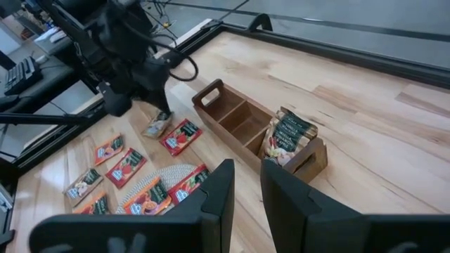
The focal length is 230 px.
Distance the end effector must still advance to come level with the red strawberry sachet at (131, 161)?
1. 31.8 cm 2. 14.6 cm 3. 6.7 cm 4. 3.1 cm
1
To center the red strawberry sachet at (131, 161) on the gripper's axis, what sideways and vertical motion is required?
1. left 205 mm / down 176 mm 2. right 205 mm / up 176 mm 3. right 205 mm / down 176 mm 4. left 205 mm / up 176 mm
1
